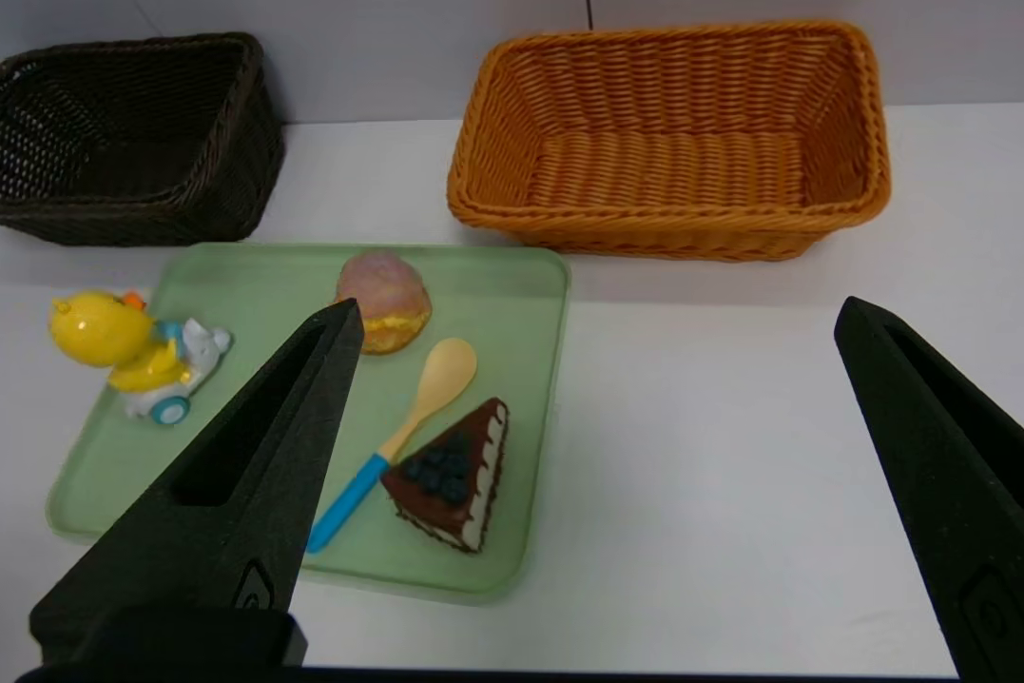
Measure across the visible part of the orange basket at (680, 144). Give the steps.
Actual size ≈ 29.1 cm
Edges: (453, 158), (884, 135)
Size in the image = √((884 − 453)² + (158 − 135)²) = 432 px
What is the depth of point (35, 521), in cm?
46.9
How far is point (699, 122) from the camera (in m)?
0.517
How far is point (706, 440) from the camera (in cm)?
40.7
